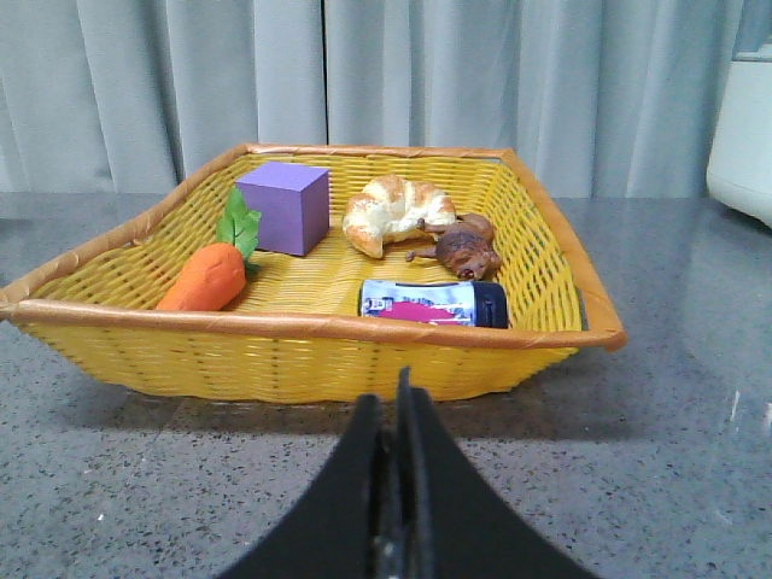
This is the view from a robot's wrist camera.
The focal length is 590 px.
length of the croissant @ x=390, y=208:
9.3 cm
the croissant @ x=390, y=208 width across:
6.0 cm
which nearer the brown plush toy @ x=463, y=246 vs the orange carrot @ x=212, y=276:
The orange carrot
